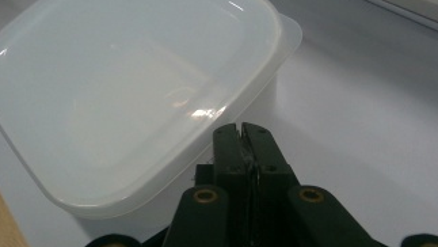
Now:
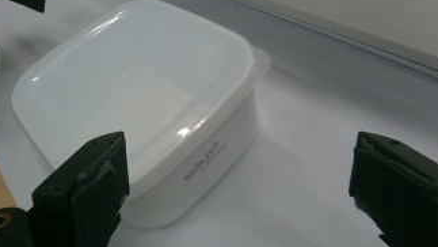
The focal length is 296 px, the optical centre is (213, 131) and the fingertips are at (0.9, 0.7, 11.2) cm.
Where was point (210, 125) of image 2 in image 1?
[230, 114]
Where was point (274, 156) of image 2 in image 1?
[295, 144]
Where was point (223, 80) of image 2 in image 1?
[244, 57]
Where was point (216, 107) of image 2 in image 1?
[237, 93]
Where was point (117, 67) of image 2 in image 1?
[106, 33]
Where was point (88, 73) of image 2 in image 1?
[70, 41]
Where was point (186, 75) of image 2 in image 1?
[197, 47]
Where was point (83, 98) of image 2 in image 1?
[64, 75]
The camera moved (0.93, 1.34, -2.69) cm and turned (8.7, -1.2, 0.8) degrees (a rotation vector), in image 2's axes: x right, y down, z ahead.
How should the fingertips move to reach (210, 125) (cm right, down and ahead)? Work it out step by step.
Match in image 1: (230, 114)
Lens distortion: small
Without the rotation = (230, 114) rotated by (-8.7, 1.2, -0.8) degrees = (236, 159)
Disparity in y = 159 − 125 = 34 px
Pixels from centre = 159 − 131 = 28 px
Depth = (focal length × move down − pixels from centre × move ahead) ÷ disparity = (296 × 1.34 − 28 × (-2.69)) ÷ 34 = (396.64 − (-75.32)) ÷ 34 = 471.96 ÷ 34 = 13.9 cm
Right of the camera = (x − centre x) × depth ÷ focal length = (210 − 213) × 13.9 ÷ 296 = -0.1 cm
Down from the camera = (y − centre y) × depth ÷ focal length = (125 − 131) × 13.9 ÷ 296 = -0.3 cm
Offset = (right, down, depth) − fingertips = (-0.1, -0.3, 13.9) − (0.9, 0.7, 11.2) = (-1.0, -1.0, 2.7) cm
Is that point where the fingertips would close? no
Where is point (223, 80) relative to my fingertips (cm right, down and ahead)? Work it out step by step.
Match in image 1: (244, 57)
Lens distortion: small
Without the rotation = (244, 57) rotated by (-8.7, 1.2, -0.8) degrees = (249, 103)
Disparity in x = 249 − 223 = 26 px
Pixels from centre = 249 − 213 = 36 px
Depth = (focal length × move right − pixels from centre × move ahead) ÷ disparity = (296 × 0.93 − 36 × (-2.69)) ÷ 26 = (275.28 − (-96.84)) ÷ 26 = 372.12 ÷ 26 = 14.3 cm
Right of the camera = (x − centre x) × depth ÷ focal length = (223 − 213) × 14.3 ÷ 296 = 0.5 cm
Down from the camera = (y − centre y) × depth ÷ focal length = (80 − 131) × 14.3 ÷ 296 = -2.5 cm
Offset = (right, down, depth) − fingertips = (0.5, -2.5, 14.3) − (0.9, 0.7, 11.2) = (-0.4, -3.2, 3.1) cm
Is that point where the fingertips would close? no
